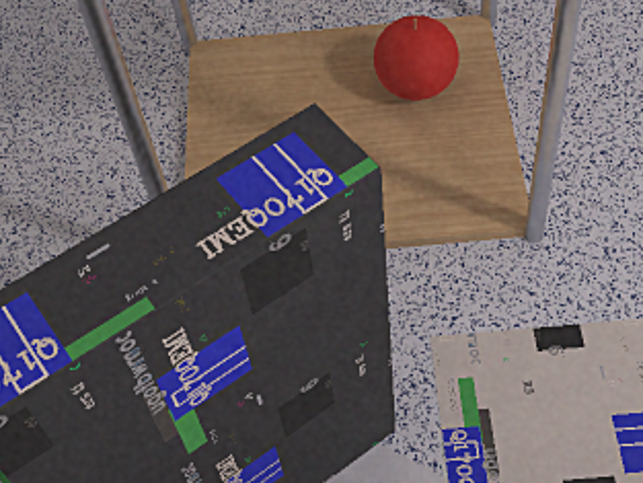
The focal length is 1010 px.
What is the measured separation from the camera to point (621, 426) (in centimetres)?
69.3

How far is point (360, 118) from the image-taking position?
0.858 metres

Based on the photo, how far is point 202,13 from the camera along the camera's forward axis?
3.164 feet

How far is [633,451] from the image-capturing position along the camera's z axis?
2.239ft

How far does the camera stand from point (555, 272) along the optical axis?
0.768 metres

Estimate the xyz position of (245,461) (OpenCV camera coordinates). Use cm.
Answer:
(-4.4, 12.6, 58.7)

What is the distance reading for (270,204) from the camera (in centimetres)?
45.9

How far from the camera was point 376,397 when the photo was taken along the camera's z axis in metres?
0.645

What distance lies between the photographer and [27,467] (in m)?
0.452

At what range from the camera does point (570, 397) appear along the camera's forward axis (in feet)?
2.324

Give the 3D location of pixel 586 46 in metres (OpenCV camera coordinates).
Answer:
(0.238, -0.175, 0.899)
